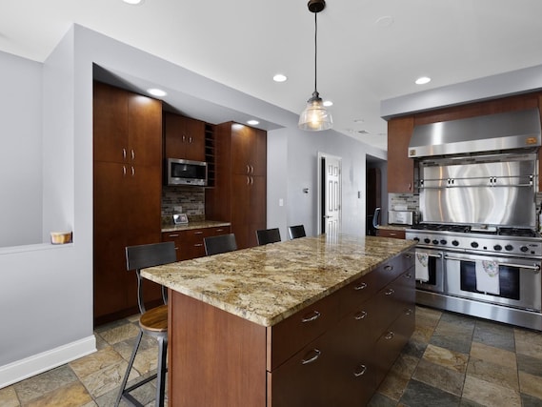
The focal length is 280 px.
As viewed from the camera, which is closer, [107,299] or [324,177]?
[107,299]

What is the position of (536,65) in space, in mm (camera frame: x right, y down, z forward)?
(2851, -1481, 2893)

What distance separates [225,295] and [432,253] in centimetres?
304

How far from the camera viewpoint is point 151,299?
3.37 metres

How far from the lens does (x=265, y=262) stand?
5.80 feet

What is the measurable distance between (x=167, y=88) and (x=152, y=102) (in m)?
0.39

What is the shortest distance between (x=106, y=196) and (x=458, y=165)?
4311 mm

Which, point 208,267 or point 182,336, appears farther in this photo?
point 208,267

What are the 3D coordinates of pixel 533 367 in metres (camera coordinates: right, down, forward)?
(2.07, 1.29, 2.12)

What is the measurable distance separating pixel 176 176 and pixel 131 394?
2591 mm

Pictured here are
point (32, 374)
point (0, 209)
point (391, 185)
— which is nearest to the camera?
point (32, 374)

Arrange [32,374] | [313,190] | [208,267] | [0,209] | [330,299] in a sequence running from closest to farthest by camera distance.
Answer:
[330,299], [208,267], [32,374], [0,209], [313,190]

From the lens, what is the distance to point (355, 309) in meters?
1.52

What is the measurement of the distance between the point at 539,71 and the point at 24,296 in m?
5.21

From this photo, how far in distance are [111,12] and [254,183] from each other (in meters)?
2.88

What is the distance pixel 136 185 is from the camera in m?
3.15

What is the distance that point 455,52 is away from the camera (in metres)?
2.68

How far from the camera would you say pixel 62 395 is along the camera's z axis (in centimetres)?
194

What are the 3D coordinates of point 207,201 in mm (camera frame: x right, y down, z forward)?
(-1057, -31, 4699)

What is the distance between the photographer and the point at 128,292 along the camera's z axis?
3.09m

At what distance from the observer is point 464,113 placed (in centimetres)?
348

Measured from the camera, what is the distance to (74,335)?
2390 millimetres

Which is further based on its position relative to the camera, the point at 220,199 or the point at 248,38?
the point at 220,199
